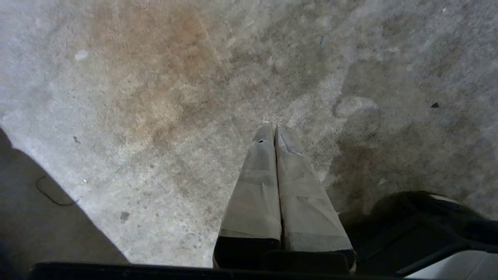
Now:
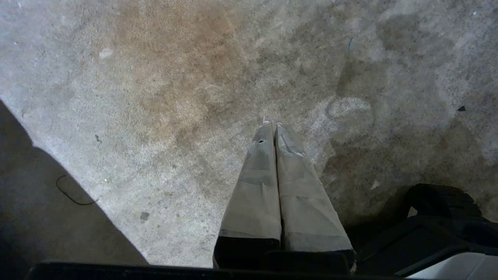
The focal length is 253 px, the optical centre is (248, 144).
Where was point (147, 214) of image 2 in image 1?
[127, 214]
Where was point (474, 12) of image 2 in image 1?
[444, 9]
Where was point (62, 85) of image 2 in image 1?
[39, 87]
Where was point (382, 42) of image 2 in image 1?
[354, 40]
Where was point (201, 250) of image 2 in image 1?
[181, 249]
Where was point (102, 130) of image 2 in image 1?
[80, 131]
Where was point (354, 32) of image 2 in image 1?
[325, 30]
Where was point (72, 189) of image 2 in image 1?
[52, 190]
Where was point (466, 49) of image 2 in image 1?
[437, 46]
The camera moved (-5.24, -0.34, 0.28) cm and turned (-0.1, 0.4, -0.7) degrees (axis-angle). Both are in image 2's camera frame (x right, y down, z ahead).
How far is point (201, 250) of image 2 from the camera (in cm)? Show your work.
In image 1: (181, 249)
Lens distortion: small
Corrected for the turn = (181, 249) rotated by (0.1, -0.4, 0.7) degrees = (178, 248)
Disparity in x = 178 - 201 = -23 px
Pixels from centre = 178 - 248 = -70 px
Depth = (focal length × move right - pixels from centre × move ahead) / disparity = (253 × (-5.24) - (-70) × 0.28) / (-23) = (-1325.72 - (-19.6)) / (-23) = -1306.12 / (-23) = 56.8 cm
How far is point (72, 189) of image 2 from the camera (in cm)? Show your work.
In image 1: (52, 190)
Lens distortion: small
Corrected for the turn = (52, 190) rotated by (0.1, -0.4, 0.7) degrees = (49, 187)
Disparity in x = 49 - 72 = -23 px
Pixels from centre = 49 - 248 = -199 px
Depth = (focal length × move right - pixels from centre × move ahead) / disparity = (253 × (-5.24) - (-199) × 0.28) / (-23) = (-1325.72 - (-55.72)) / (-23) = -1270 / (-23) = 55.2 cm
